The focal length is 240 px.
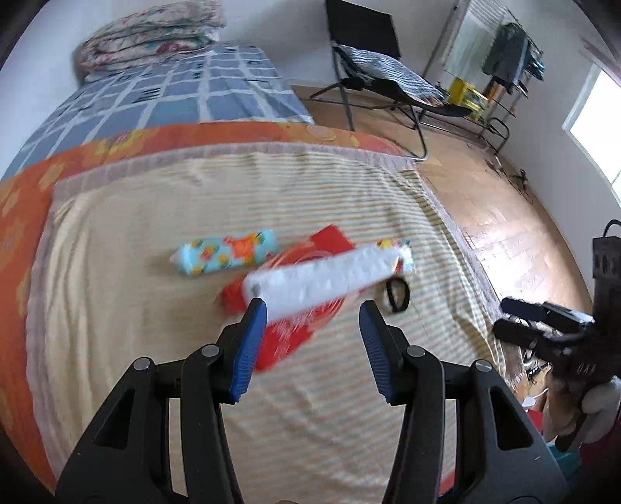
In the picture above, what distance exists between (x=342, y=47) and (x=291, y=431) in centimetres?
139.8

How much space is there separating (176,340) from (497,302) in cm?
44.0

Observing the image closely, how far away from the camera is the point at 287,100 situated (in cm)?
53.3

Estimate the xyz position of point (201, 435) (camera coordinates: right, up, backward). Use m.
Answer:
(-0.027, -0.046, -0.039)

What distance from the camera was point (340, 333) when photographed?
20.8 centimetres

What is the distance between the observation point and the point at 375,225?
0.299 meters

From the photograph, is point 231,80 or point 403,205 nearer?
point 403,205

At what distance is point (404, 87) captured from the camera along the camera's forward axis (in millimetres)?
839

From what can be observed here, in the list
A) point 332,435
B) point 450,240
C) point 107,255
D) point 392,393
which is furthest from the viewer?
point 450,240

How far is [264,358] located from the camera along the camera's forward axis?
15.5 centimetres

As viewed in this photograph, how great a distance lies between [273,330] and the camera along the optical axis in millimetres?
168

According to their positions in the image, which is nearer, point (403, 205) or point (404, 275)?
point (404, 275)

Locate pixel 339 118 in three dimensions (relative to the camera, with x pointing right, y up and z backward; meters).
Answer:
(0.154, 0.712, -1.213)

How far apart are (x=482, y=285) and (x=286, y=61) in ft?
5.452

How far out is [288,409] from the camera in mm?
157

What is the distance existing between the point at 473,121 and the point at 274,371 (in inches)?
92.25

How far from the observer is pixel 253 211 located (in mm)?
260
